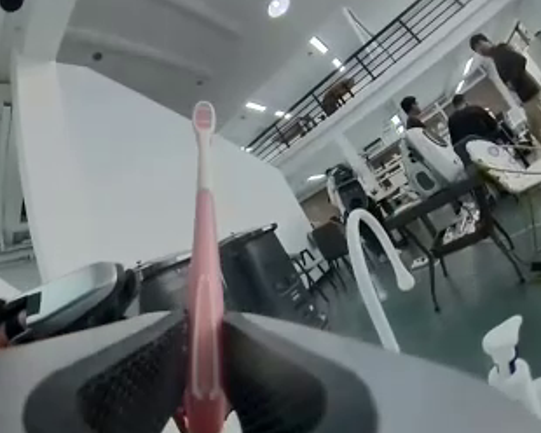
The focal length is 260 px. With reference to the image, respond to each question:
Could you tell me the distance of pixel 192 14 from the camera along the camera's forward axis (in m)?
4.735

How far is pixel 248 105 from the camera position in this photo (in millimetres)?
7775

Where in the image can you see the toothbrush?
(198, 250)

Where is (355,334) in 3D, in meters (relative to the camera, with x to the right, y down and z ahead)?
(0.640, 0.864, 1.910)

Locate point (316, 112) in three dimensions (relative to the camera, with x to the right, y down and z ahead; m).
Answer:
(1.239, -2.603, 6.483)

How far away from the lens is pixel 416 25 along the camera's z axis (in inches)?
181.52

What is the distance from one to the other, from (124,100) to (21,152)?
2.280 m

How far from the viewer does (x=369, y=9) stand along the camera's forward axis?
514.7cm

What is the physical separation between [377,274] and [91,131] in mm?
3350

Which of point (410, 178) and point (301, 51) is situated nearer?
point (410, 178)

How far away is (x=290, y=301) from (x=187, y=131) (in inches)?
98.49

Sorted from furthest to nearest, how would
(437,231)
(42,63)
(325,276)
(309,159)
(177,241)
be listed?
(309,159) > (325,276) > (177,241) > (437,231) > (42,63)

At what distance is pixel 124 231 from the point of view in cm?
183.9

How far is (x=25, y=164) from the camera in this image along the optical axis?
791mm

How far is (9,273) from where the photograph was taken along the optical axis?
8.643ft

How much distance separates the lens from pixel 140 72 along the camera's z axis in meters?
5.312

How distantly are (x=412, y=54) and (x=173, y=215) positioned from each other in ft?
18.156

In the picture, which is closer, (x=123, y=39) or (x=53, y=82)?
(x=53, y=82)
